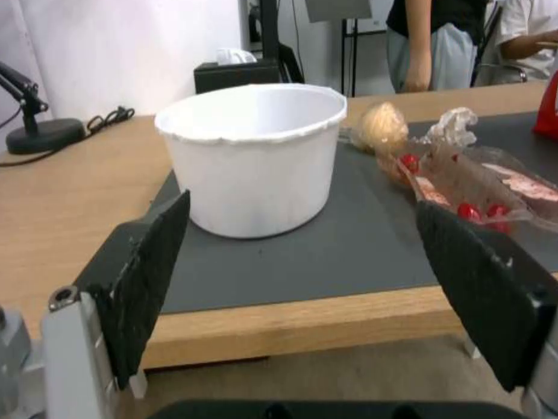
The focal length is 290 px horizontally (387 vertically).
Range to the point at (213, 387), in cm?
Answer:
It's about 110.2cm away.
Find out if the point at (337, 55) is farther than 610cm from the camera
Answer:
No.
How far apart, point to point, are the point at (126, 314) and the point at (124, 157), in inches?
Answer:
21.7in
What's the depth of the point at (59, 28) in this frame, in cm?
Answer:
Estimated at 74.6cm.
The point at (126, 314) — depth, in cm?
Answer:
Roughly 8.1cm.
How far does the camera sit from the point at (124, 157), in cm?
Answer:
Around 56.1cm.
